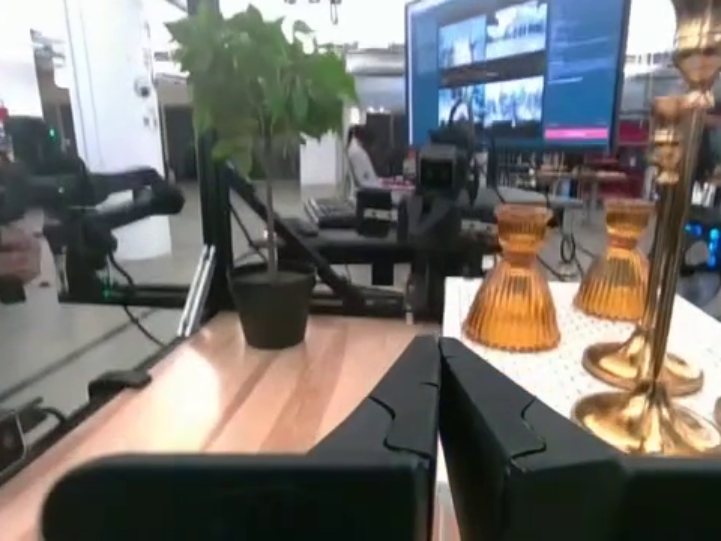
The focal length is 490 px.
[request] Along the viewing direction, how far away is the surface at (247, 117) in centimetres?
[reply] 60.6cm
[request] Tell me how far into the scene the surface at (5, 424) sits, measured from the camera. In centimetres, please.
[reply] 39.9cm
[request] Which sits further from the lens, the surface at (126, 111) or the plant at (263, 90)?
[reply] the surface at (126, 111)
